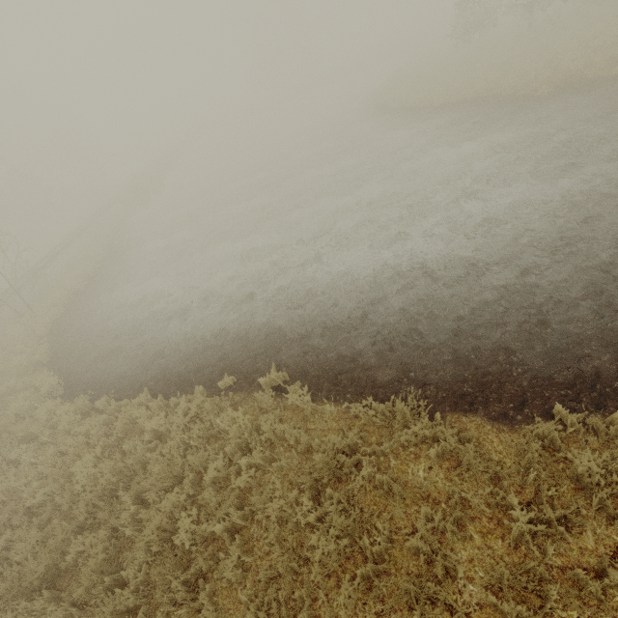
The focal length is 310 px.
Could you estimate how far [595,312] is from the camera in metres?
5.32

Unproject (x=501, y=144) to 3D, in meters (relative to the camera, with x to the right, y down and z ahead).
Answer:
(7.05, -6.03, 11.31)

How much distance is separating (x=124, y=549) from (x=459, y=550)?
5.32 meters

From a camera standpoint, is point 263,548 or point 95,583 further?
point 95,583

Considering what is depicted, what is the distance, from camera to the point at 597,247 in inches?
250

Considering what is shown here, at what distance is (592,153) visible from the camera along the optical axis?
8.84 m

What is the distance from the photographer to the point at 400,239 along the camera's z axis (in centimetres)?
926

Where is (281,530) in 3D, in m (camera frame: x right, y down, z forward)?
(-0.41, 3.29, 4.59)

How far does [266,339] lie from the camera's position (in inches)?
316

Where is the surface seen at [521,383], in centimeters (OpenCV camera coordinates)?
(336, 118, 488)

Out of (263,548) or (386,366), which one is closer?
(263,548)

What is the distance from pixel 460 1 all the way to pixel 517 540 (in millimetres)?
27413

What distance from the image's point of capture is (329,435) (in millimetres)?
4969

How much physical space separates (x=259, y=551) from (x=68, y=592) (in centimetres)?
320

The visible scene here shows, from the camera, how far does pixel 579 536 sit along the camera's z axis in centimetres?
345

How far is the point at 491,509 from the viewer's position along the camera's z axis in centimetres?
389

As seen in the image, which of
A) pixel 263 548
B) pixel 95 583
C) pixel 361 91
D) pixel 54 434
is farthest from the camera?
pixel 361 91

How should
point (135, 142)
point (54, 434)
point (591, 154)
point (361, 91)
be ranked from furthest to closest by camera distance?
point (135, 142) → point (361, 91) → point (591, 154) → point (54, 434)

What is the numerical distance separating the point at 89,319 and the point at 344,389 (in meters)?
12.7

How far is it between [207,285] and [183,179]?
25.6m

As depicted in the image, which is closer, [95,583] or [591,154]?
[95,583]
